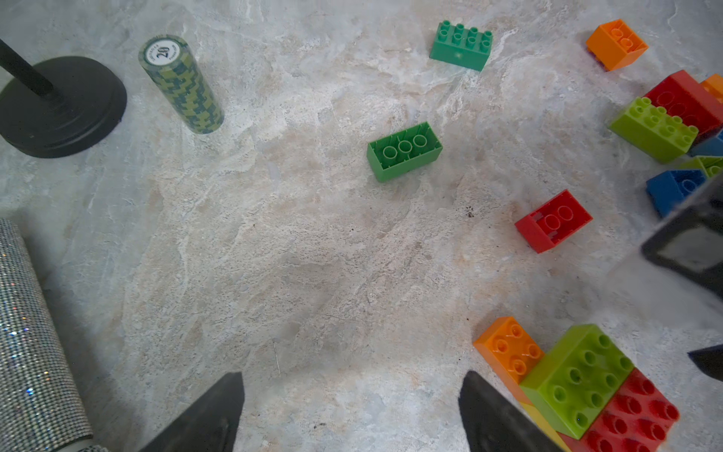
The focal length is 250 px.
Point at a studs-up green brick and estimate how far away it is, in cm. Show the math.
Pixel: (461, 45)
Edges: (435, 38), (490, 53)
Size in the image = √((490 - 435)² + (53 - 38)²) = 57 px
Actual size ≈ 6.2 cm
Distance = focal length · actual size / size in the image = 250 · 6.2 / 57 = 27.2 cm
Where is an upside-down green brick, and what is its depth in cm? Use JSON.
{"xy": [405, 150], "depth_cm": 24.2}
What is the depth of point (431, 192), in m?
0.241
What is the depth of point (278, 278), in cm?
21.2
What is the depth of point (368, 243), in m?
0.223
